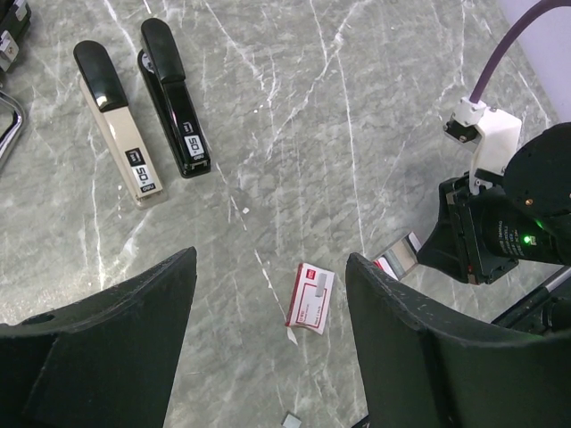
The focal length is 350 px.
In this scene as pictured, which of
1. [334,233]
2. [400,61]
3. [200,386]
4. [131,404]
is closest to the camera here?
[131,404]

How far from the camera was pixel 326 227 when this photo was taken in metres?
0.406

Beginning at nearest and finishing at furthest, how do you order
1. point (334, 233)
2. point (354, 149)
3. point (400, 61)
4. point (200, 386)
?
point (200, 386) → point (334, 233) → point (354, 149) → point (400, 61)

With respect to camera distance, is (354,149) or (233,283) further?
(354,149)

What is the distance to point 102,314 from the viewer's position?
0.263ft

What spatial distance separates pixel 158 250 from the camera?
13.46 inches

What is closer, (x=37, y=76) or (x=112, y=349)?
(x=112, y=349)

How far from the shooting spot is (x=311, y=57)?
1.496 feet

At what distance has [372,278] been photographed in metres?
0.109

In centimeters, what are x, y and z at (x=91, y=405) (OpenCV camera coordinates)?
(-4.0, 3.9, 7.2)

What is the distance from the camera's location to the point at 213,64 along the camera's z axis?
407 mm

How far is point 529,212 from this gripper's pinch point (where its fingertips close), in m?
0.167

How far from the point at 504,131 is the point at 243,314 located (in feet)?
0.954

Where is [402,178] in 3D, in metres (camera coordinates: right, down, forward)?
(0.156, -0.049, 0.459)

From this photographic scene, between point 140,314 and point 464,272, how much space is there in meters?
0.316

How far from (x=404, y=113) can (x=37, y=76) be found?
437mm

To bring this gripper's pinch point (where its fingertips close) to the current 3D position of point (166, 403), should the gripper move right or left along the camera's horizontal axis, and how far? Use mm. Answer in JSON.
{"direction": "left", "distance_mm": 33}

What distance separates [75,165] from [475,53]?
608 mm

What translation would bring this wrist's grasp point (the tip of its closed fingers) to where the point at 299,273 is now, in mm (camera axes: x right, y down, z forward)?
(22, 44, 226)

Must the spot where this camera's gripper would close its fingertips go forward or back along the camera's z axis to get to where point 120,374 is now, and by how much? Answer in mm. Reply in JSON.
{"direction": "back", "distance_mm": 67}

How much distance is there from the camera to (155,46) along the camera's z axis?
32.6 cm

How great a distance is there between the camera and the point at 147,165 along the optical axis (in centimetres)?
31.9

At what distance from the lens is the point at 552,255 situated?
10.22 inches

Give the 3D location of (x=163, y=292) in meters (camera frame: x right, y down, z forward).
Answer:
(-0.038, 0.024, 0.111)

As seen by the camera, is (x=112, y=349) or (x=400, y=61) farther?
(x=400, y=61)

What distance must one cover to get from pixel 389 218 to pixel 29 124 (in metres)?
0.400

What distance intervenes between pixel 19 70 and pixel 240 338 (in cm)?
34.0
